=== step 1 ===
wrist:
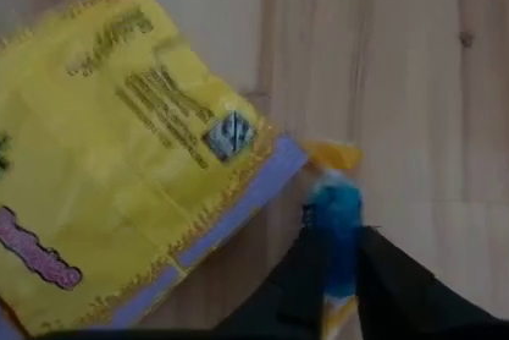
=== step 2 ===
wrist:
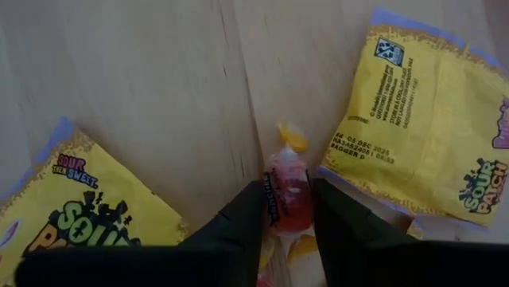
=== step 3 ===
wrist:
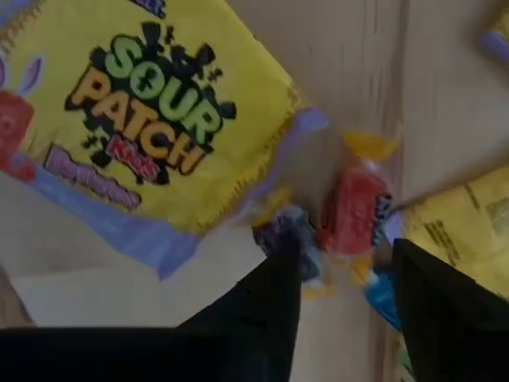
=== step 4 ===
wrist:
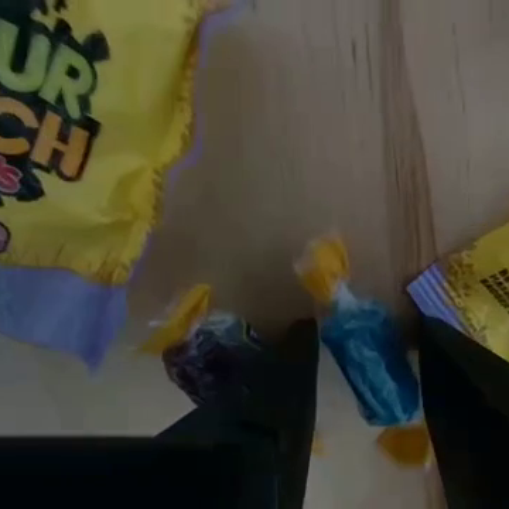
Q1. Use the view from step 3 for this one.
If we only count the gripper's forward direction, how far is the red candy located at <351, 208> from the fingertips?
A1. 0.7 cm

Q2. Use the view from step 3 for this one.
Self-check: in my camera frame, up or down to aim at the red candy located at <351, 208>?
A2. Up

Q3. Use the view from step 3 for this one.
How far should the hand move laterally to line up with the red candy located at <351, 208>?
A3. Right by 0.4 cm

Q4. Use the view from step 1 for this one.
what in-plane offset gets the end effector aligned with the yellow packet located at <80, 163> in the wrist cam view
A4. Left by 6.1 cm / up by 2.5 cm

